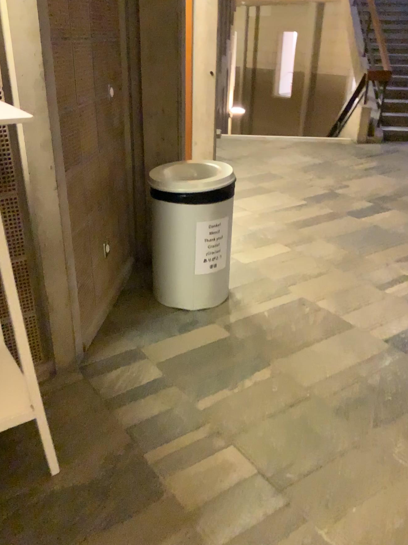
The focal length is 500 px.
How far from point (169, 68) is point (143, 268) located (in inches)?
47.5

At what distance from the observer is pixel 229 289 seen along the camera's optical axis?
9.66 ft

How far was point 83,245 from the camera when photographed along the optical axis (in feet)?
7.55

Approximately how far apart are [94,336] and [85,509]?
102cm

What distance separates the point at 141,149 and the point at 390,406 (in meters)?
1.92

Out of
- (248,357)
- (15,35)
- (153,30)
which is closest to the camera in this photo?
(15,35)

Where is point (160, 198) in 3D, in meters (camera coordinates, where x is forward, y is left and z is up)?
(2.48, 0.22, 0.37)

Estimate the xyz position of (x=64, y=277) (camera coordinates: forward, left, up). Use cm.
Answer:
(201, 57, -2)

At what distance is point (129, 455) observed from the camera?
1760 mm

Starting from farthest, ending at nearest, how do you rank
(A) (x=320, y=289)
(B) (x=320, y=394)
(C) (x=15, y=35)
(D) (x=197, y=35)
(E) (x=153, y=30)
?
1. (D) (x=197, y=35)
2. (A) (x=320, y=289)
3. (E) (x=153, y=30)
4. (B) (x=320, y=394)
5. (C) (x=15, y=35)

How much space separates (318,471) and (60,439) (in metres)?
0.94

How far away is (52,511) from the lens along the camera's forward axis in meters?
1.54

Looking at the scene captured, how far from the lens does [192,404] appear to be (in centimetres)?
202

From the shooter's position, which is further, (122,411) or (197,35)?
(197,35)

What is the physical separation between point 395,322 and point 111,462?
1.68m

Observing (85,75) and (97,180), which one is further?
(97,180)

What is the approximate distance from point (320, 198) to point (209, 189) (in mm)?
2453

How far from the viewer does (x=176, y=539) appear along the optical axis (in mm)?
1473

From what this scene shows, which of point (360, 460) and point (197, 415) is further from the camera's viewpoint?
point (197, 415)

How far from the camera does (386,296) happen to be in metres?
2.91

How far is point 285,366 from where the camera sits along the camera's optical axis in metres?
2.28

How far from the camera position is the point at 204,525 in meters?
1.52

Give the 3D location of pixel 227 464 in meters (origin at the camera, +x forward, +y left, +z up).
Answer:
(1.74, -0.08, -0.67)
